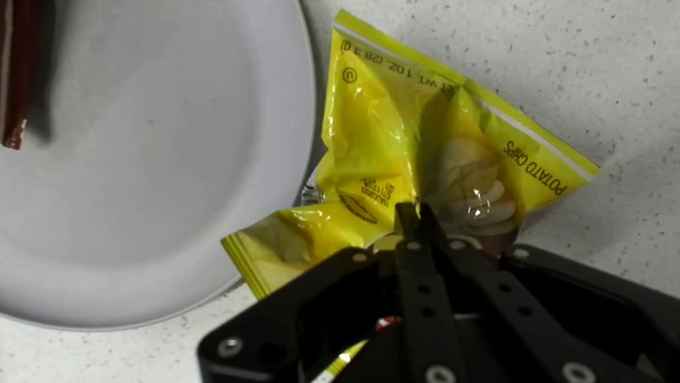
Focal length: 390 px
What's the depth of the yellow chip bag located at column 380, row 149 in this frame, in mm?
165 millimeters.
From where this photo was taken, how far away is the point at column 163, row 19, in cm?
20.1 centimeters.
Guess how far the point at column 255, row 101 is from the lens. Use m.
0.209 meters.
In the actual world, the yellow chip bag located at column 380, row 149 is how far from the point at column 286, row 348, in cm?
10.0 centimeters.
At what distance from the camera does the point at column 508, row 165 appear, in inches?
6.7 inches.
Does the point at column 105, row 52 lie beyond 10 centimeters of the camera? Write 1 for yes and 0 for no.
1
